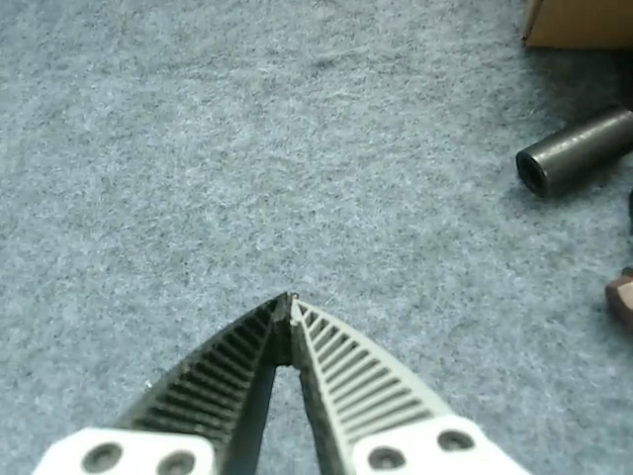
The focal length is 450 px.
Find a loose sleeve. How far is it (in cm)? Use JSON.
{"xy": [579, 148], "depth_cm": 14.5}
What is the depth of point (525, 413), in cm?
14.2
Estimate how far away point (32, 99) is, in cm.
22.2
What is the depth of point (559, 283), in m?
0.15
